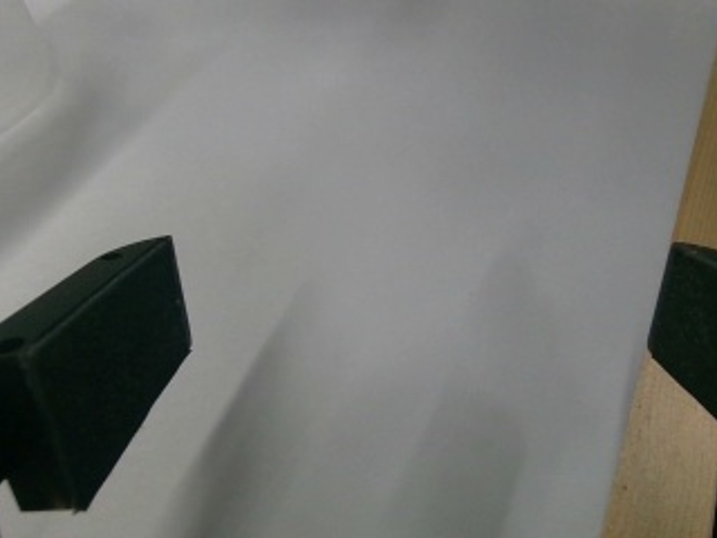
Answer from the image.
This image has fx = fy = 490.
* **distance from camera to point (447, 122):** 175 millimeters.
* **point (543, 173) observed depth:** 164 millimeters.
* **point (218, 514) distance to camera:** 110 millimeters.
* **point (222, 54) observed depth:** 192 millimeters.
